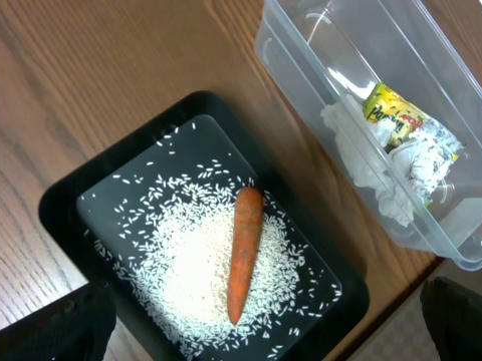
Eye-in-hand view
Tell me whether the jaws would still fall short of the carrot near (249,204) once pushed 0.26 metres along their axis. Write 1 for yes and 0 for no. 0
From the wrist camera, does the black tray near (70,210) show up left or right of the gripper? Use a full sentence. From the hand's current position, the black tray near (70,210) is to the left.
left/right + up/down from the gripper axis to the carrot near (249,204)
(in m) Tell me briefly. Move the gripper 0.016 metres left and 0.085 metres down.
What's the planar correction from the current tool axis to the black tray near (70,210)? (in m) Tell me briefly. Go 0.180 metres left and 0.083 metres down.
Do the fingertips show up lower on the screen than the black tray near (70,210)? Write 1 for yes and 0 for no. 1.
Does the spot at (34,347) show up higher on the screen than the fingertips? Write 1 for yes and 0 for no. 0.
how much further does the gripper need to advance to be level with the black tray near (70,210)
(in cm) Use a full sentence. Along the gripper's pointing direction, the black tray near (70,210) lies ahead of the fingertips by 18.5 centimetres.
